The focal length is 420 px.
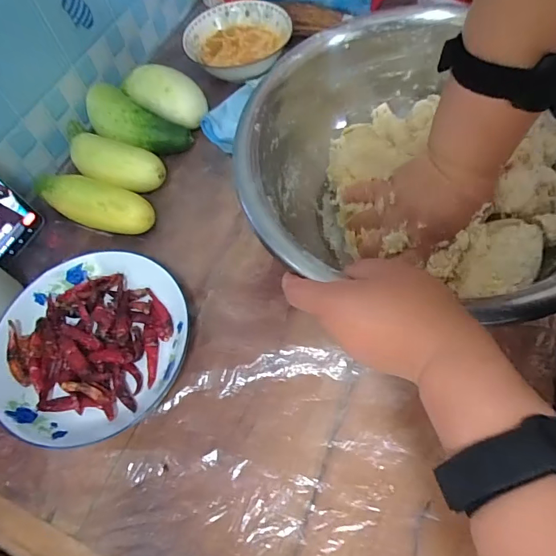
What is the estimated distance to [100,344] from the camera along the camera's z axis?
0.381 m

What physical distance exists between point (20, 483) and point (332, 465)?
26.1 centimetres

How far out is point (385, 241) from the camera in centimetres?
36.2

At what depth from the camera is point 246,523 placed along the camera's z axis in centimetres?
33.0

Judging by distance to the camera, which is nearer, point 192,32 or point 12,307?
point 12,307

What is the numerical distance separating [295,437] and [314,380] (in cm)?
5.2

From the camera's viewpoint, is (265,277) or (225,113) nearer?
(265,277)

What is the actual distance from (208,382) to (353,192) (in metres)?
0.219

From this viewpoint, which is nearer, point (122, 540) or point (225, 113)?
point (122, 540)

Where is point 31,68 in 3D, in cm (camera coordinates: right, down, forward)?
(-26.7, -22.7, 45.8)

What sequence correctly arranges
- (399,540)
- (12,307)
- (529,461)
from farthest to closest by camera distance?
(12,307)
(399,540)
(529,461)

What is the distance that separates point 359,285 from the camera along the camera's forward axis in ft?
0.891

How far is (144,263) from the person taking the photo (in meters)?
0.414

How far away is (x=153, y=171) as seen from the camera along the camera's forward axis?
0.461 metres

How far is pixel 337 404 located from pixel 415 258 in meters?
0.144

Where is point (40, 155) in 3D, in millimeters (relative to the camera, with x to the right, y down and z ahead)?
(-280, -144, 496)

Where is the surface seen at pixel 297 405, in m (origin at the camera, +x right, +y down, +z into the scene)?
(0.017, 0.113, 0.372)

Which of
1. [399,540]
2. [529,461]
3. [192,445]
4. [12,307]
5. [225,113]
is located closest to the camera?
[529,461]

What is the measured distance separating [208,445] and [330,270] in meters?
0.184

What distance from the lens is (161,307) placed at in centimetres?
40.7

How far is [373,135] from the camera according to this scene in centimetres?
42.3

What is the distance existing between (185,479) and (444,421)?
0.734 feet

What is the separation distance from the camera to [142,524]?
0.333 metres
